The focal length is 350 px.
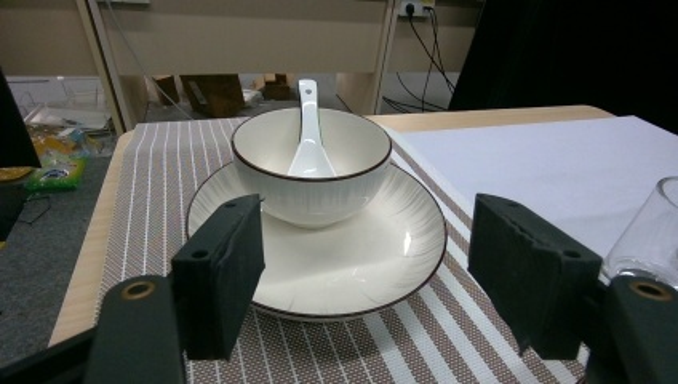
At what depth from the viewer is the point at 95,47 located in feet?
4.255

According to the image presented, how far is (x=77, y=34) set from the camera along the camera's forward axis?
1261 millimetres

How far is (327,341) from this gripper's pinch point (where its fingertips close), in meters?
0.123

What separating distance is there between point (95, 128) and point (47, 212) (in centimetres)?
51.1

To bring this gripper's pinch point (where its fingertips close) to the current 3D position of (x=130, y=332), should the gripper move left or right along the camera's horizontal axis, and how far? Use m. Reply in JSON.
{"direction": "left", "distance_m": 0.042}

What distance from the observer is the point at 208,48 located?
145.3 cm

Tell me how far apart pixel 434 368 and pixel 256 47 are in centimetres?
155.6

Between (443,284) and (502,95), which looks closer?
(443,284)

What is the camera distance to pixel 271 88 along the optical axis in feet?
7.093

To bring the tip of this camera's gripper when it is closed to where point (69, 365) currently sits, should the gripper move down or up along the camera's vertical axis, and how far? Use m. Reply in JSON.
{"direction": "down", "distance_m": 0.022}

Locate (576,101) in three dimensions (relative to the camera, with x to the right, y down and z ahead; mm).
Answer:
(919, -350, 1324)

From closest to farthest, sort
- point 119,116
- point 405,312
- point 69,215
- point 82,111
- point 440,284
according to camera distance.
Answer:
point 405,312 → point 440,284 → point 69,215 → point 119,116 → point 82,111

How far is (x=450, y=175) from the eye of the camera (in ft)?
1.202

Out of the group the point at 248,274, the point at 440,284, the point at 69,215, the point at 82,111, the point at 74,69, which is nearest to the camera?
the point at 248,274

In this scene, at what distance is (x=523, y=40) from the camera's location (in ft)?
4.522

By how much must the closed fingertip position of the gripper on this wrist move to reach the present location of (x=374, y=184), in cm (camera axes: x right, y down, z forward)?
(1.5, -1.3, 12.0)

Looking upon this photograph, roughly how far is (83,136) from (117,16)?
552 millimetres

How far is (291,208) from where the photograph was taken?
223 mm

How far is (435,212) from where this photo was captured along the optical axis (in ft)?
0.853

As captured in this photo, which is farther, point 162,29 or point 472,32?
point 472,32

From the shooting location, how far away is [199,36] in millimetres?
1406

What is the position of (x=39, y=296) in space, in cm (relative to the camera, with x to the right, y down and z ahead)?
(-80.2, 28.0, 92.3)

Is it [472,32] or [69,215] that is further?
[472,32]

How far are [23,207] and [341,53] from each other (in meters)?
1.395

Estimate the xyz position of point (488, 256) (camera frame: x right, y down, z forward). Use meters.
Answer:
(0.040, 0.017, 0.092)

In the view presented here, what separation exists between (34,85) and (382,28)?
171.3 cm
